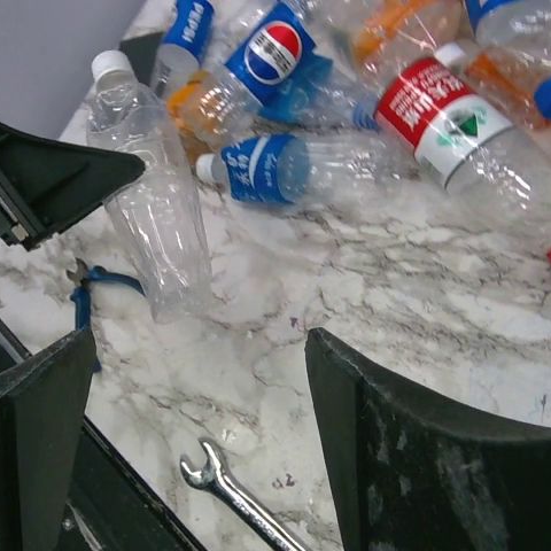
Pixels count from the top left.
Input: How much farther forward along the gripper's pointing direction is the blue label at (274,48) than the fingertips? [m] Just the number.
Output: 0.343
Input: How far ahead along the tool axis is the bottle at (155,212) from the TCP? [m] Just the number.
Output: 0.150
Input: The gripper needs to line up with the bottle at (155,212); what side-to-side move does that take? [m] Just the number. Positive means right.
Output: -0.034
